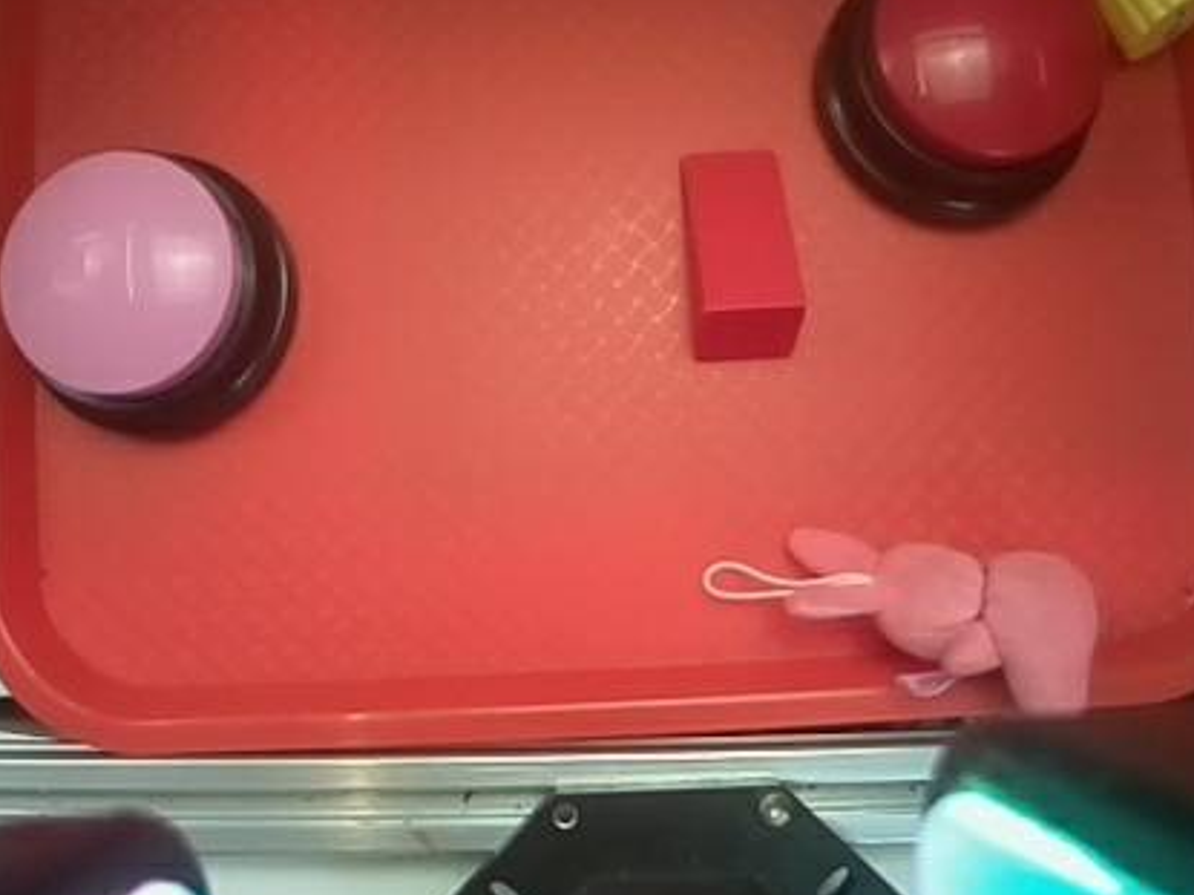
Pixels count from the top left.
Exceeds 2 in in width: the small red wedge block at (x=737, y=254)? Nope.
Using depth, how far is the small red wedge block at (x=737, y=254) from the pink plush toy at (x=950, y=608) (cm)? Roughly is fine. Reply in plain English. The vector from the small red wedge block at (x=737, y=254) to the pink plush toy at (x=950, y=608) has a length of 12 cm.
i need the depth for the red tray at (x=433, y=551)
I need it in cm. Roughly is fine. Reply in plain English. The red tray at (x=433, y=551) has a depth from the camera of 29 cm.
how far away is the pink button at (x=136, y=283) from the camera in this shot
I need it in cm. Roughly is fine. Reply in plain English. The pink button at (x=136, y=283) lies at roughly 26 cm from the camera.
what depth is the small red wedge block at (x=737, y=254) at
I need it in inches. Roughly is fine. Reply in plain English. The small red wedge block at (x=737, y=254) has a depth from the camera of 11 in.
